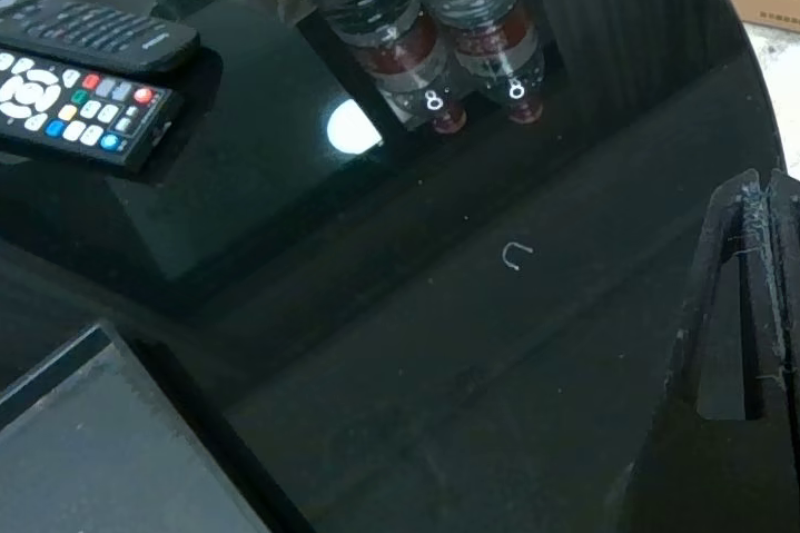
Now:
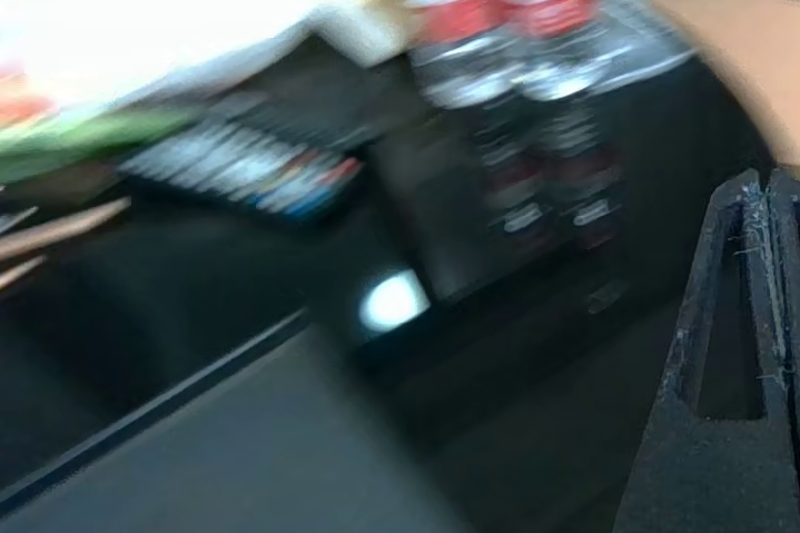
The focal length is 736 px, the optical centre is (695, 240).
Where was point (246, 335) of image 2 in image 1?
[64, 322]
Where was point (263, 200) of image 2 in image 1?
[66, 131]
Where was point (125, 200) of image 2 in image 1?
out of view
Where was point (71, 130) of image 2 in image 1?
out of view
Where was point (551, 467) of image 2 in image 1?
[460, 487]
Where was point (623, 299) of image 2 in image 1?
[541, 252]
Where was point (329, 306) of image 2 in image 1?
[169, 275]
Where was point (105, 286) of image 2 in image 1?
out of view
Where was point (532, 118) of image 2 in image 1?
out of view
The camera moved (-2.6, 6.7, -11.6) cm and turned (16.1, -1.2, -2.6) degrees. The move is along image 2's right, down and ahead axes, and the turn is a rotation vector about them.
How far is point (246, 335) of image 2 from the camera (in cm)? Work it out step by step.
Match in image 1: (64, 322)
Lens distortion: small
Without the rotation = (64, 322) rotated by (-16.1, 1.2, 2.6) degrees = (41, 509)
Disparity in x = 41 − 246 = -205 px
Pixels from centre = 41 − 695 = -654 px
Depth = (focal length × move right − pixels from centre × move ahead) ÷ disparity = (736 × (-2.6) − (-654) × (-11.6)) ÷ (-205) = (-1913.6 − 7586.4) ÷ (-205) = -9500 ÷ (-205) = 46.3 cm
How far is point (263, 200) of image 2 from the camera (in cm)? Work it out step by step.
Match in image 1: (66, 131)
Lens distortion: small
Without the rotation = (66, 131) rotated by (-16.1, 1.2, 2.6) degrees = (97, 312)
Disparity in x = 97 − 263 = -166 px
Pixels from centre = 97 − 695 = -598 px
Depth = (focal length × move right − pixels from centre × move ahead) ÷ disparity = (736 × (-2.6) − (-598) × (-11.6)) ÷ (-166) = (-1913.6 − 6936.8) ÷ (-166) = -8850.4 ÷ (-166) = 53.3 cm
